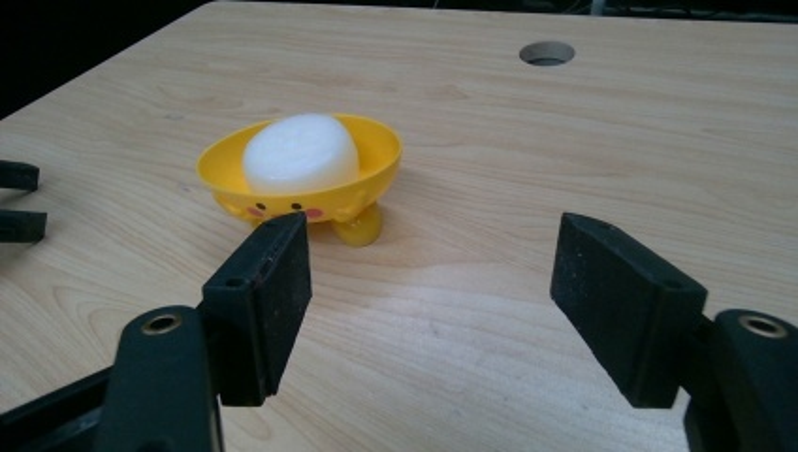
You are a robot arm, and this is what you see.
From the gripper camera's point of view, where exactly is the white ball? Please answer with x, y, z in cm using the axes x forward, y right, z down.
(22.5, -5.4, -4.0)
